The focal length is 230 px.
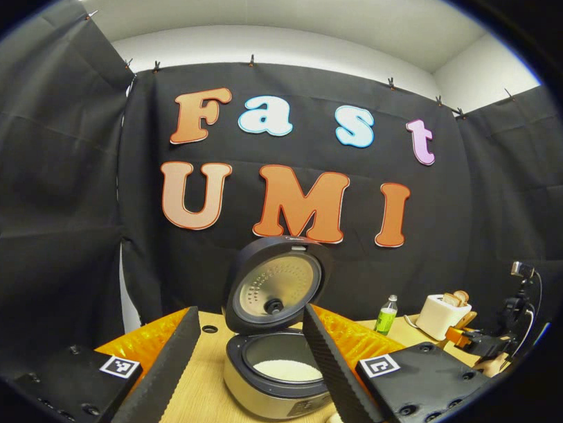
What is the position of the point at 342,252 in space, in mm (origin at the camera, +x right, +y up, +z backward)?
(250, -185, -859)

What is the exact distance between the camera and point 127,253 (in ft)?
2.766

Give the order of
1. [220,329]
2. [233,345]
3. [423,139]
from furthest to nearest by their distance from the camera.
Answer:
1. [423,139]
2. [220,329]
3. [233,345]

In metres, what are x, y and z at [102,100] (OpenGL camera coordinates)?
(-0.769, 0.588, -0.630)

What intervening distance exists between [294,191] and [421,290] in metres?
0.834

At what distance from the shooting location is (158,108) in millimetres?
858

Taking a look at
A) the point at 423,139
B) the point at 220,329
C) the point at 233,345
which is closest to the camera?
the point at 233,345

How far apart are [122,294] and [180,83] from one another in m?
1.267

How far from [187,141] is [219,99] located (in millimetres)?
275

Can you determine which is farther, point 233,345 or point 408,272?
point 408,272

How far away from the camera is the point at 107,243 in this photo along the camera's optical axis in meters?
0.734

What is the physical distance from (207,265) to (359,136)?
0.905 metres

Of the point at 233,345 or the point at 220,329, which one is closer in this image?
the point at 233,345

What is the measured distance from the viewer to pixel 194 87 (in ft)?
2.868

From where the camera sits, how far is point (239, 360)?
32.6cm

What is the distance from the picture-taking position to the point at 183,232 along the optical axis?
2.849 ft

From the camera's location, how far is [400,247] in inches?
34.16

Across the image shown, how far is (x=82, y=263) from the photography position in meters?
0.563

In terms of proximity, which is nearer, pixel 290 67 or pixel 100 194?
pixel 100 194

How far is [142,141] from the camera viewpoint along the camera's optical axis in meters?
0.857

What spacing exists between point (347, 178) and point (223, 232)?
0.561 metres

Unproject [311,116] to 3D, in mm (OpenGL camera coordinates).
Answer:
(150, 475, -896)

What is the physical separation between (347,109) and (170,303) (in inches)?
53.79
